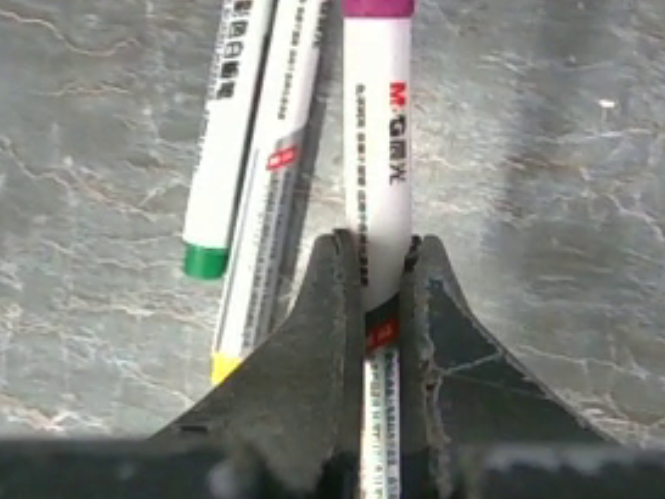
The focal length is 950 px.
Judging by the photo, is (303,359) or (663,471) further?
(303,359)

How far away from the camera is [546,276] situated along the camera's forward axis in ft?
0.621

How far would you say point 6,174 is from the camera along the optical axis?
0.232 m

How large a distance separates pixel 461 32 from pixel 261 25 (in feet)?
0.135

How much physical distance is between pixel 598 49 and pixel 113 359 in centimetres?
12.9

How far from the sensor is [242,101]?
197 mm

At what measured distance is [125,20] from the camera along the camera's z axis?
216 mm

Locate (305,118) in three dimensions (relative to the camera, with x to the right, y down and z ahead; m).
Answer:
(-0.005, -0.027, 0.196)

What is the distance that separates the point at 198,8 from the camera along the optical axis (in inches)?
8.24

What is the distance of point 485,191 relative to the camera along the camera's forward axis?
0.192 m

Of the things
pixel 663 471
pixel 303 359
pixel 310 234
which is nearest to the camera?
pixel 663 471

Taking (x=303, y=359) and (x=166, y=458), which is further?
(x=303, y=359)

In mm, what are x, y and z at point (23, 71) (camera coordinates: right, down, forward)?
(-73, -42, 227)

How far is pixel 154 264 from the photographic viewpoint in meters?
0.220

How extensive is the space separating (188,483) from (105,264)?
0.642 ft

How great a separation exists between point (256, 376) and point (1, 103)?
161mm

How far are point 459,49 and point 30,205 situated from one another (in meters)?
0.109

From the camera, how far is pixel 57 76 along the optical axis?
22.4cm

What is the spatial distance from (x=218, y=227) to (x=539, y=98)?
0.236ft

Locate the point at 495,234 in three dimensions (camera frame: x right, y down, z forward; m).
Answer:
(0.033, -0.003, 0.192)

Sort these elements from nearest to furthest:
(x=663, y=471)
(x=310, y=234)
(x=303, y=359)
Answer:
(x=663, y=471)
(x=303, y=359)
(x=310, y=234)

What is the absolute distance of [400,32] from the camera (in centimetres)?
13.5
